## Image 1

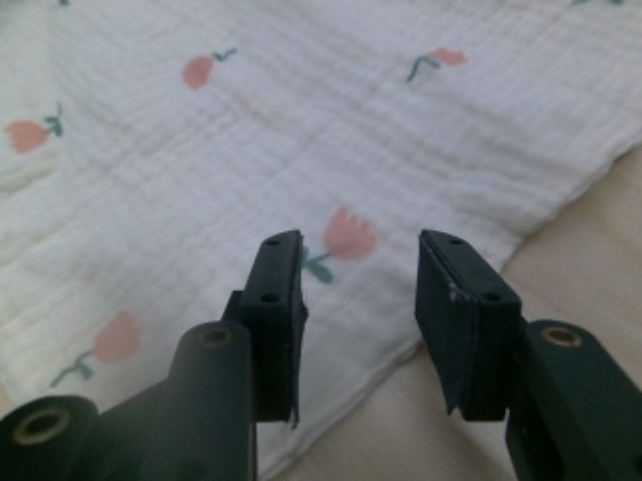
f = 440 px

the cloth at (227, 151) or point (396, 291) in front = point (396, 291)
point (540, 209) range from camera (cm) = 12.8
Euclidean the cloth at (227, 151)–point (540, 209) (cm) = 10.5
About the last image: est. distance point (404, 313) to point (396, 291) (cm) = 0.7
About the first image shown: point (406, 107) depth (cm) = 15.3
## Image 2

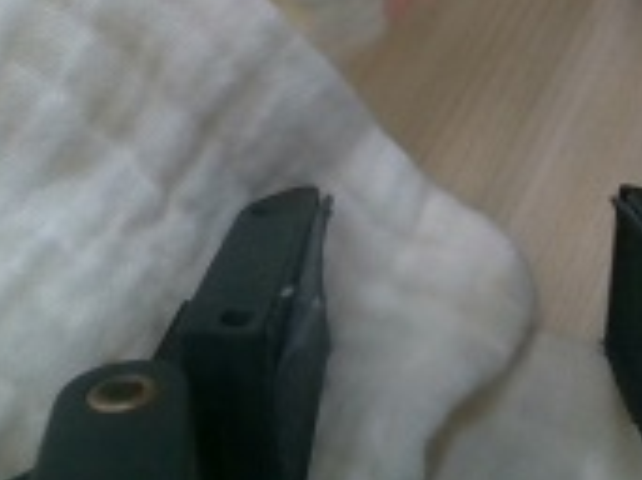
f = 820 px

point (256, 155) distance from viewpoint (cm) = 9.1
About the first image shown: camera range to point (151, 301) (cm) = 13.4
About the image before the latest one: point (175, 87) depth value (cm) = 17.6
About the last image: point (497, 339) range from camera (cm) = 10.7
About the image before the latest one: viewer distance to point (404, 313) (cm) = 12.0
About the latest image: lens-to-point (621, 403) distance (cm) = 11.1
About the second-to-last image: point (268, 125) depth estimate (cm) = 15.9
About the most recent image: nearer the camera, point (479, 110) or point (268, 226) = point (268, 226)
